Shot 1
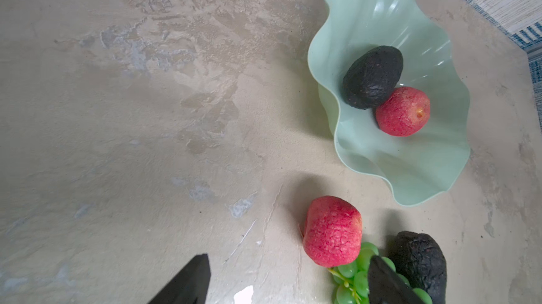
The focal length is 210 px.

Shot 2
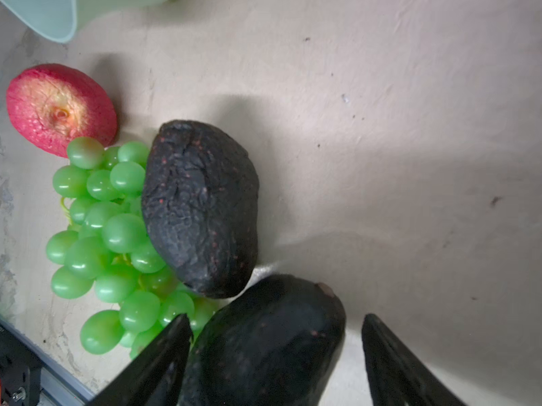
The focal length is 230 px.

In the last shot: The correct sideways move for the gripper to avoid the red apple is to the right.
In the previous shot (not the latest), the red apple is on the right.
